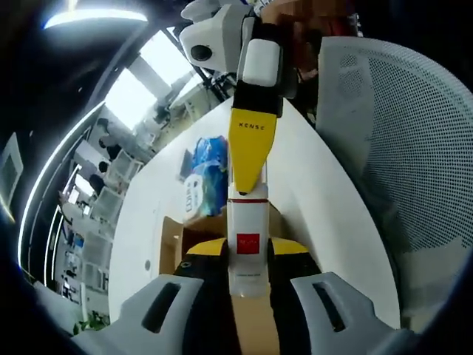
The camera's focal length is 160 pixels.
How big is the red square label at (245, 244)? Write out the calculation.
Physical size ~ 1.5 cm
Edges: (237, 244), (259, 244)
Size in the image = 259 - 237 = 22 px
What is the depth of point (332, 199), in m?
0.228
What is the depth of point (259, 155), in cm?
8.7
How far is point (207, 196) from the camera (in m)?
0.307
